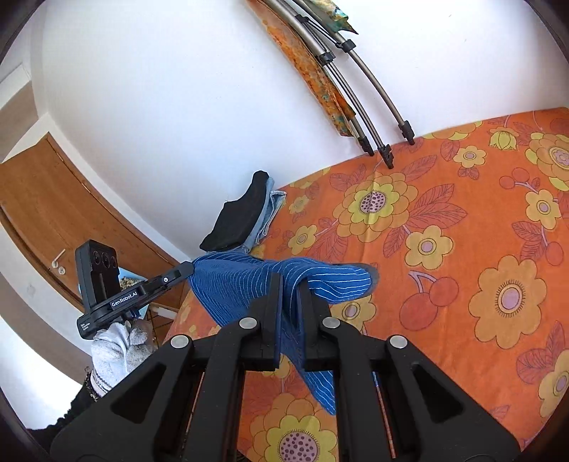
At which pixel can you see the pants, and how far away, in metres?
(235, 284), 0.156 metres

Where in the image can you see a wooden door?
[53, 203]

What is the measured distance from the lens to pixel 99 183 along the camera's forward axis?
132.1cm

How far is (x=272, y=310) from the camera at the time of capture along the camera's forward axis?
8.5 cm

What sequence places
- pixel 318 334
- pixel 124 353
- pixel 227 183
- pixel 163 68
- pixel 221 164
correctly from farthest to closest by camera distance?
pixel 227 183
pixel 221 164
pixel 163 68
pixel 124 353
pixel 318 334

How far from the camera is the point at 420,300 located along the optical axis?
210 millimetres

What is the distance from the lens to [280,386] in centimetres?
24.3

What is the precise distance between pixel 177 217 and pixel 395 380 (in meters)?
1.369

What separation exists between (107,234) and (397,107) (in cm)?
193.3

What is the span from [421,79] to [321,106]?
23.8 centimetres

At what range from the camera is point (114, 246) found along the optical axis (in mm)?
1338

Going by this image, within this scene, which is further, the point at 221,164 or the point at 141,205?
the point at 141,205

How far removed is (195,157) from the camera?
73.3 cm

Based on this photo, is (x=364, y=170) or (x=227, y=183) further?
(x=227, y=183)

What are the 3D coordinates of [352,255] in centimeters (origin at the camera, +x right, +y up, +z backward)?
(10.4, -4.8, -33.1)

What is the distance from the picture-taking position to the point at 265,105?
0.486 meters

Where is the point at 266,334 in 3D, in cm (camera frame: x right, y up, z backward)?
(-0.7, -4.0, -7.3)

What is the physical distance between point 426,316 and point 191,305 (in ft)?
2.029

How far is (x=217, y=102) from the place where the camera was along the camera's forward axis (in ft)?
1.693
